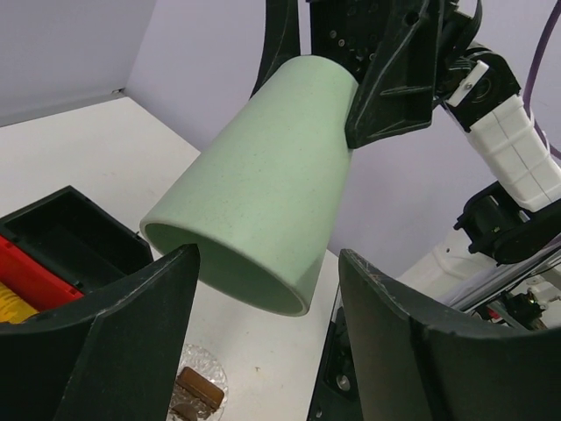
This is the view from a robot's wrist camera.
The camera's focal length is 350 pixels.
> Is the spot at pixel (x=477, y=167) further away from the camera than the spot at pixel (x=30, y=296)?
yes
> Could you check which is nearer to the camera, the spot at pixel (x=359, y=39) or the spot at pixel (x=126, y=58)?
the spot at pixel (x=359, y=39)
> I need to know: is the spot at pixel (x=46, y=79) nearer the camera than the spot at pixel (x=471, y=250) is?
no
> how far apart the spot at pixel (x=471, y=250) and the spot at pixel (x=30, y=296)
approx. 57.6 cm
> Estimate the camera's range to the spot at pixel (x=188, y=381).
approx. 39.1 cm
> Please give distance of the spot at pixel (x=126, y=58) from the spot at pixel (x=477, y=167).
approx. 86.2 cm
